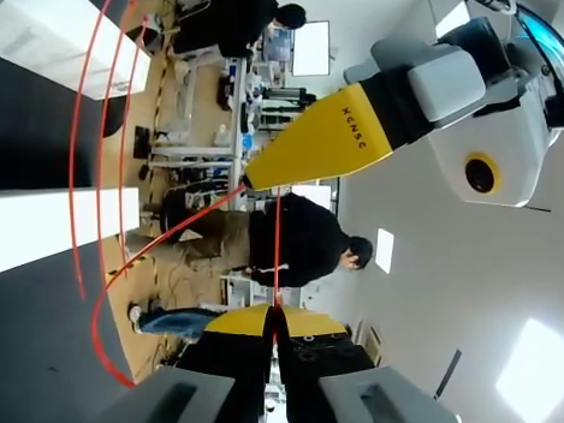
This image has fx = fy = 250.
Q: How far away does the spot at pixel (440,267) sit from the point where this was shot, in m? Format: JSON
A: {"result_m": 2.08}
Q: The spot at pixel (462,95) and the spot at pixel (414,338): which of them is farther from the lens? Format: JSON
A: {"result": "spot at pixel (414,338)"}
Q: The spot at pixel (414,338) is how far from the spot at pixel (462,95), in m? Format: JSON
A: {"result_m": 3.05}
Q: Depth estimate for the spot at pixel (350,37), please. Answer in m. Format: JSON
A: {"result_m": 3.22}
Q: Identify the one closer to the camera: the spot at pixel (126,276) or the spot at pixel (156,266). Format: JSON
A: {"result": "spot at pixel (126,276)"}
Q: How far is the spot at pixel (180,313) from me, looking through this camera, in m? Format: JSON
A: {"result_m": 1.71}
Q: how far between the spot at pixel (126,276) and the spot at pixel (350,37)
Answer in m. Format: JSON
A: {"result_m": 4.25}
